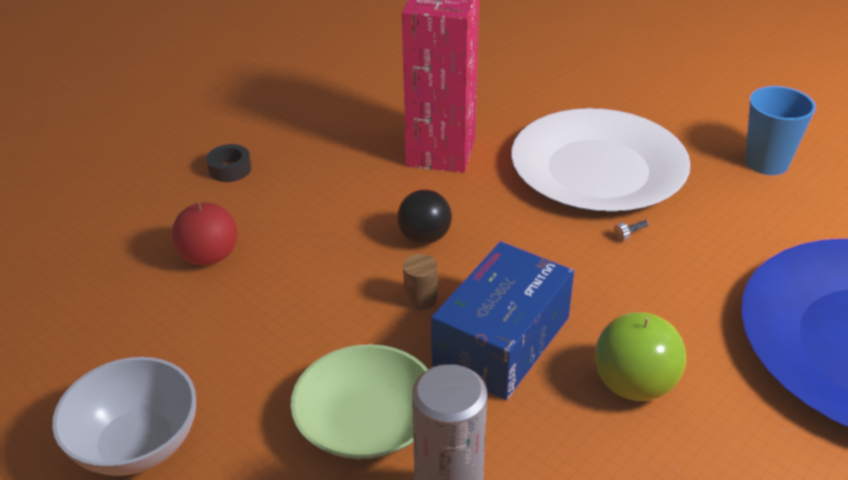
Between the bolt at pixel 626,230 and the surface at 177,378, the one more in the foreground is the surface at 177,378.
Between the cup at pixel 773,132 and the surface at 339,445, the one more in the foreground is the surface at 339,445.
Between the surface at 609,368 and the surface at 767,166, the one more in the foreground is the surface at 609,368.
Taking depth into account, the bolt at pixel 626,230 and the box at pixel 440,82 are 0.251 meters apart.
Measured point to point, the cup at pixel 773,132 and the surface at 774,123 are 0.012 meters apart.
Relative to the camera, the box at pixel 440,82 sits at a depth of 1.035 meters.
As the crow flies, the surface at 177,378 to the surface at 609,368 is 0.367 meters.
